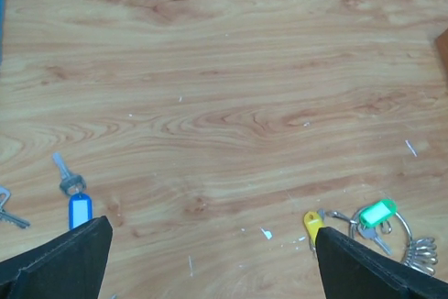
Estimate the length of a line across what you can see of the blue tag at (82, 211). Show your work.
True size ≈ 2.3 cm
Edge pixels: (69, 211), (92, 211)
Size in the image = 92 - 69 = 23 px
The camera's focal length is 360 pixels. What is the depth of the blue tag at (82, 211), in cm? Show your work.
Depth = focal length · true size / size in the image = 360 · 2.3 / 23 = 36.0 cm
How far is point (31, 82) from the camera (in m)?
0.40
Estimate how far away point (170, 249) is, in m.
0.38
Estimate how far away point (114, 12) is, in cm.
46.0
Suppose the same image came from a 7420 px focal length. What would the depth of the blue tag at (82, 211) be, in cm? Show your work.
Depth = focal length · true size / size in the image = 7420 · 2.3 / 23 = 742.0 cm
